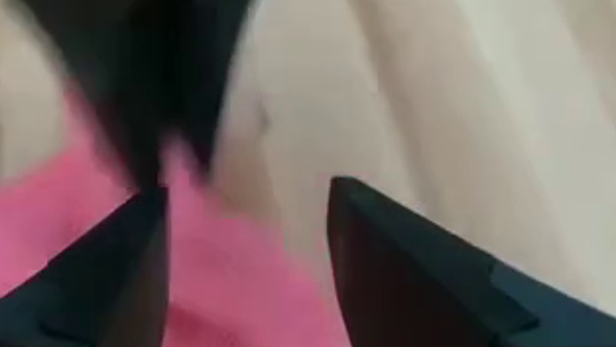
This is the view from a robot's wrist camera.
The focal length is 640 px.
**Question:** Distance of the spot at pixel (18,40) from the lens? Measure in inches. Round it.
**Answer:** It's roughly 10 in from the lens.

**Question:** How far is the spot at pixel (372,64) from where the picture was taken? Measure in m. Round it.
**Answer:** Depth: 0.26 m.

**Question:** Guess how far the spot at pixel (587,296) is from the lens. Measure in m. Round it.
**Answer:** About 0.23 m.

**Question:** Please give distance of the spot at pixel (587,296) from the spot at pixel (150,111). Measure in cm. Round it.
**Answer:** The distance is about 17 cm.

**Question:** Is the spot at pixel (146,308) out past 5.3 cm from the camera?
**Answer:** Yes

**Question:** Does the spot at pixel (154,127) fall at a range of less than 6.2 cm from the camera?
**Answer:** No

